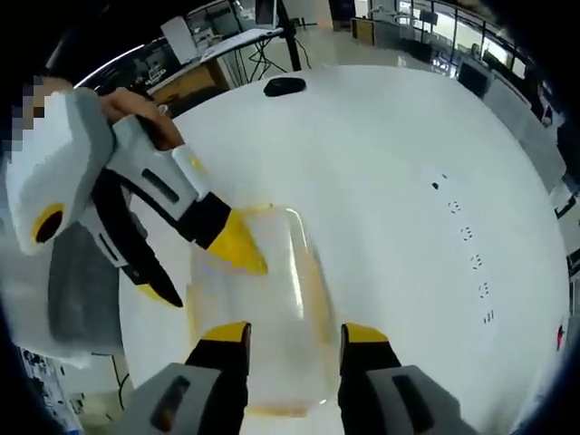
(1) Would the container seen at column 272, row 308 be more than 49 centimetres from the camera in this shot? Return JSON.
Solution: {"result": false}
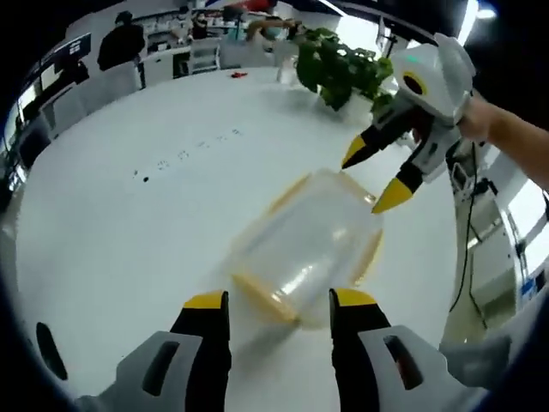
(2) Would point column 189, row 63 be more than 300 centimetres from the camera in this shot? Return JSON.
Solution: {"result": false}
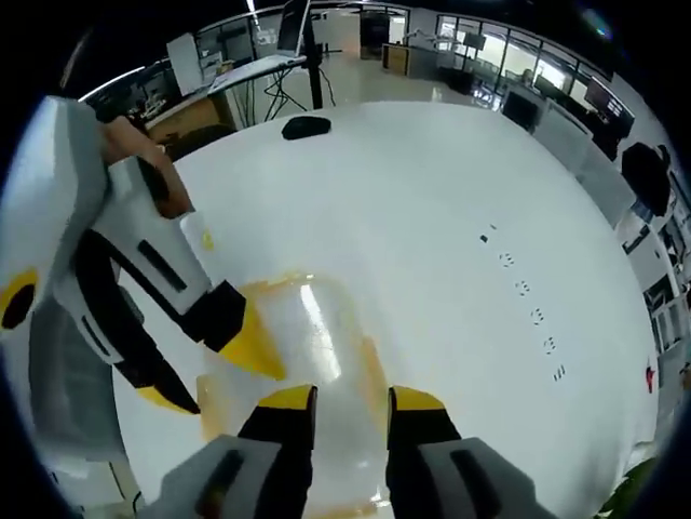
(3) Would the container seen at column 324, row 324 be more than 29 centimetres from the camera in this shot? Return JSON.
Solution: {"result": false}
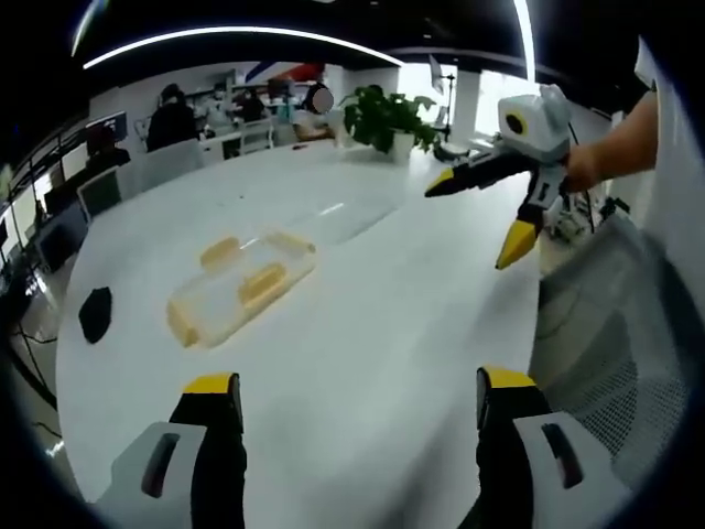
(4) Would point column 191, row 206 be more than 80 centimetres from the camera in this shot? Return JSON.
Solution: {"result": false}
